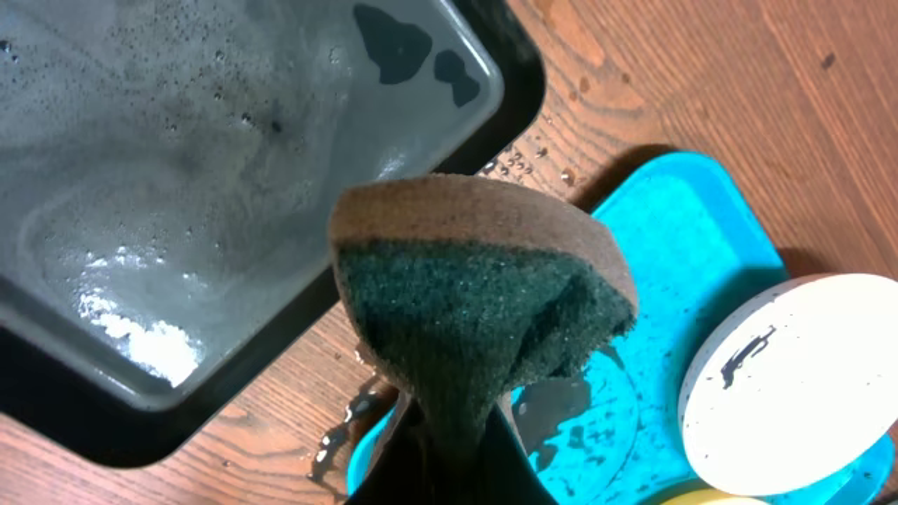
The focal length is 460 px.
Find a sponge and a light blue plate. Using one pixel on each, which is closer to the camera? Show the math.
Sponge: at (484, 282), depth ≈ 6.8 cm
Light blue plate: at (699, 253), depth ≈ 29.8 cm
Compare the depths: 6.8 < 29.8
Answer: sponge
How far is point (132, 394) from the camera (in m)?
0.23
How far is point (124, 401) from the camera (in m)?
0.23
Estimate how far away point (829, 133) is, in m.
0.30
